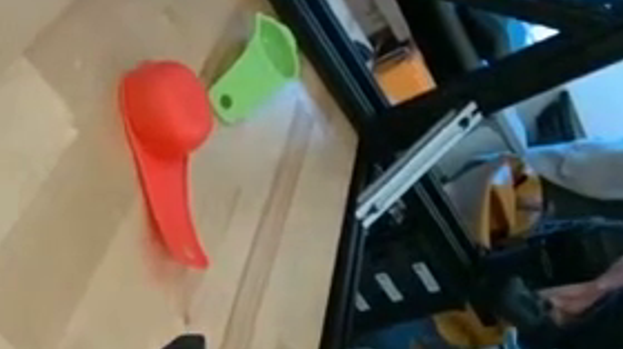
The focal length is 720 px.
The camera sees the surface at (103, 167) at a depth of 15.4 inches.
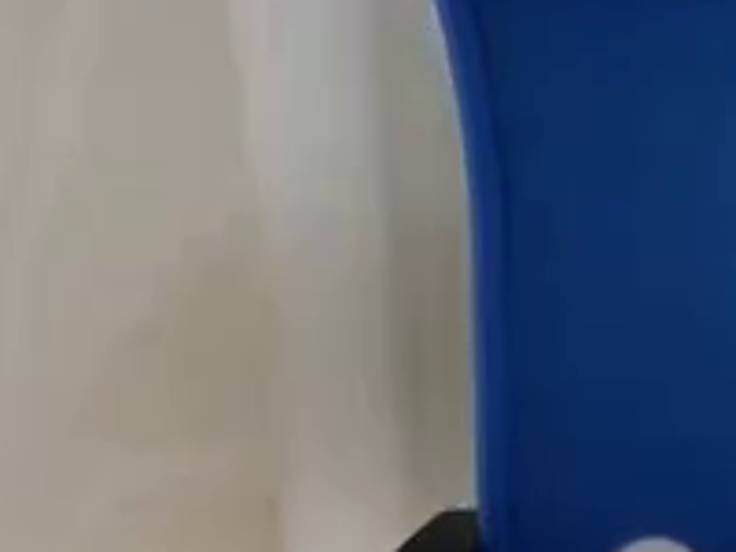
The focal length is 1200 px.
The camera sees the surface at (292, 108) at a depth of 4.8 inches.
